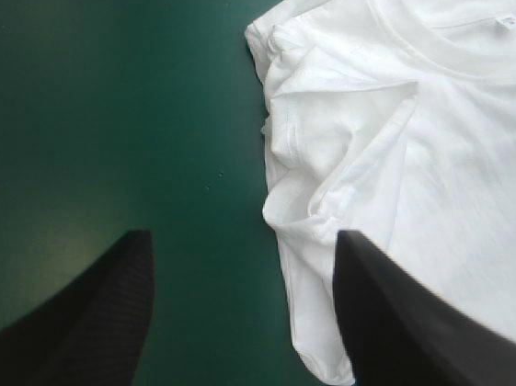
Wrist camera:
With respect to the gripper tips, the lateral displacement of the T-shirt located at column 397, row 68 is 4.5 inches to the right.
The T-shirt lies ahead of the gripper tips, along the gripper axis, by 9.0 inches.
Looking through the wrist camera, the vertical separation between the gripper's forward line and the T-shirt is 0.2 inches up.
